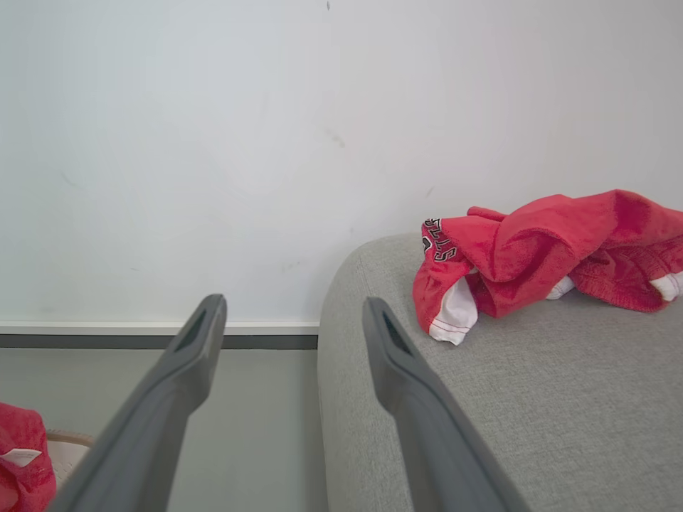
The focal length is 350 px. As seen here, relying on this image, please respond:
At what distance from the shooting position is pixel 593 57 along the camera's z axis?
53.0cm

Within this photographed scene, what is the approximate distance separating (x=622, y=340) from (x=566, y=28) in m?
0.442

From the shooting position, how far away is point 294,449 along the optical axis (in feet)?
1.762

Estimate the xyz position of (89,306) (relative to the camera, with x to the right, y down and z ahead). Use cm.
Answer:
(-49.8, 9.7, 62.5)

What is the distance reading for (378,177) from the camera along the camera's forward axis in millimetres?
579

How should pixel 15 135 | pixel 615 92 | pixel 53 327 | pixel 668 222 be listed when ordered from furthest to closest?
pixel 53 327 → pixel 615 92 → pixel 15 135 → pixel 668 222

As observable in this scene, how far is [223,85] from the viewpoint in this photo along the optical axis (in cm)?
48.4

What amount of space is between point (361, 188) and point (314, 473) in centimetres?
45.5

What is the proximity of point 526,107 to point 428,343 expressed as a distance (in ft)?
1.423

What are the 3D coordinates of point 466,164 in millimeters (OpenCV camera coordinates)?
(193, -143, 586)

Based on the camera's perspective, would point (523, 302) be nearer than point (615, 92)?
Yes

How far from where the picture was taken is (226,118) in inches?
19.87

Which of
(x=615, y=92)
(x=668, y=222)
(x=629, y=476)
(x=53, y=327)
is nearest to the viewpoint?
(x=629, y=476)

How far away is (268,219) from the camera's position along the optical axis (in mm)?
588

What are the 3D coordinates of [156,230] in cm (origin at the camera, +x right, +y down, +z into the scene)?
(-31.9, -4.5, 57.0)

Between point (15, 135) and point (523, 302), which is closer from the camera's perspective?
point (523, 302)

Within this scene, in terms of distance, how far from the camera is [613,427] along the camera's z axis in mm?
218

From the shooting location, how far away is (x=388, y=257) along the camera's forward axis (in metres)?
0.420

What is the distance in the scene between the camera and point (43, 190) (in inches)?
20.05

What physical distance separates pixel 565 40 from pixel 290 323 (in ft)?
2.033

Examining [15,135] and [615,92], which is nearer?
[15,135]

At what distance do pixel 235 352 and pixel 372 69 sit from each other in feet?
1.857

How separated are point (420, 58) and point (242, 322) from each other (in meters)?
0.539
